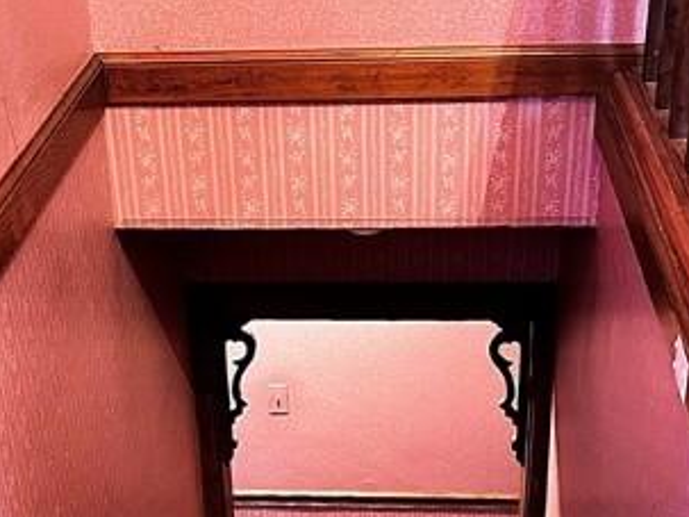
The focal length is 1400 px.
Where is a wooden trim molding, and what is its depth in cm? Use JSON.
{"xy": [367, 76], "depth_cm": 242.4}
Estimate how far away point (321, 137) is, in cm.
250.1
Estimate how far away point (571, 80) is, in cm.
239.8
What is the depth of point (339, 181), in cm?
254.6
